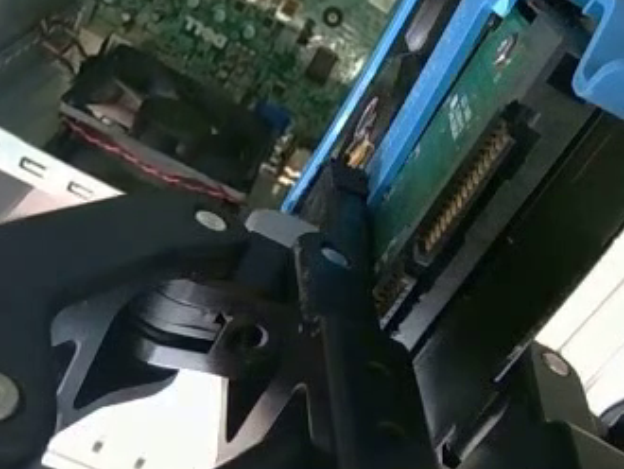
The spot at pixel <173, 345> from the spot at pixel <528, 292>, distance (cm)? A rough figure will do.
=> 5 centimeters
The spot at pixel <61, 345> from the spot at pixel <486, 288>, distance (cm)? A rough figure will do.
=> 6 centimeters
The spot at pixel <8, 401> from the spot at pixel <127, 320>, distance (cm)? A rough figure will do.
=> 4 centimeters
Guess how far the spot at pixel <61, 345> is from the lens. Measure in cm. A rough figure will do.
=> The spot at pixel <61, 345> sits about 9 centimeters away.
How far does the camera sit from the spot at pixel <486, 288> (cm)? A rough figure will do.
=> I'd say 12 centimeters.
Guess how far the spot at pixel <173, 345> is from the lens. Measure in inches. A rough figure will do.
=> 4 inches.
